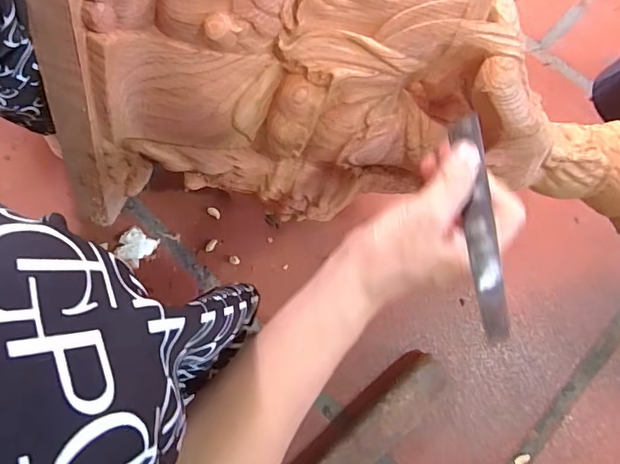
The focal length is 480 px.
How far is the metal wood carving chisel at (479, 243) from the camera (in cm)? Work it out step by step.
Edge pixels: (462, 117), (496, 342)
True span ≈ 13.7 cm
Apparent span = √((496 − 462)² + (342 − 117)²) = 228 px
Depth = focal length × true span / apparent span = 480 × 13.7 / 228 = 28.8 cm
